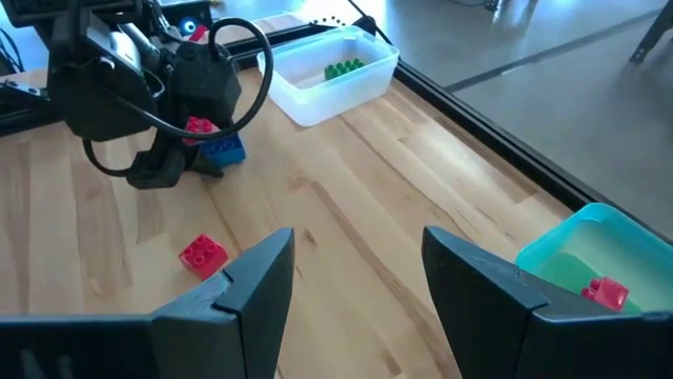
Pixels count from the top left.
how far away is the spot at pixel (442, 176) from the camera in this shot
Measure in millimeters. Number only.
421
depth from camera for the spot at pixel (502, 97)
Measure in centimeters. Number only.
197.7
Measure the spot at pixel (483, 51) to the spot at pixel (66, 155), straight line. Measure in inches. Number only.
98.8
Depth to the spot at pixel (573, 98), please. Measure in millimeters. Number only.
1973
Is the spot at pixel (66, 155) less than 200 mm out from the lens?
no
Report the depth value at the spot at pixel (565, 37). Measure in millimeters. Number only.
2475
